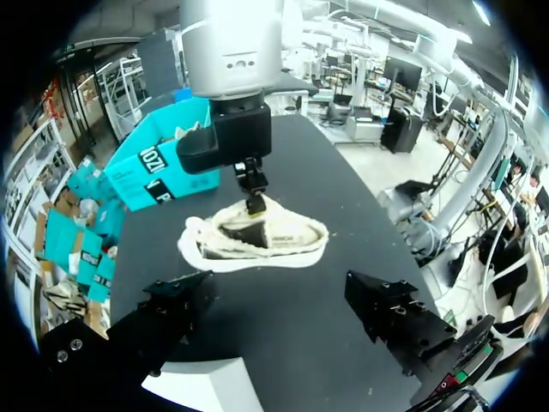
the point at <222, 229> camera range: 0.276 m.
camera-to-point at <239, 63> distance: 0.107 m.
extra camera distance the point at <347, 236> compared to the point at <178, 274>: 0.051 m.
